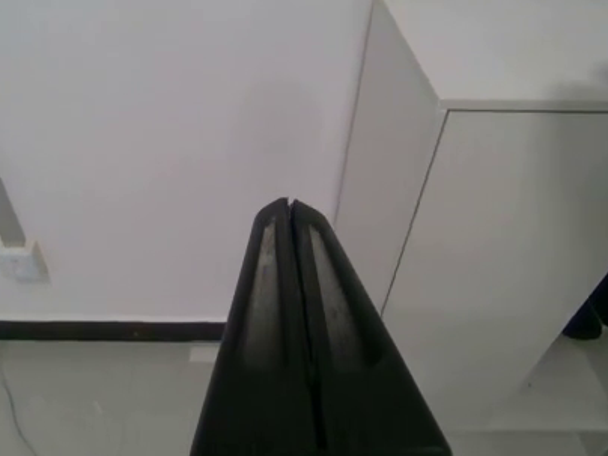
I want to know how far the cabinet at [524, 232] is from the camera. About 489 millimeters.
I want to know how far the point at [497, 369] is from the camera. About 691 millimeters.
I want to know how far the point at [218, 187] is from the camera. About 757 millimeters.
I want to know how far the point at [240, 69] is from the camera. About 632 millimeters.
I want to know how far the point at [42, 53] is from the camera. About 585 millimeters.
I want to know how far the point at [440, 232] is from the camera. About 474 millimeters.
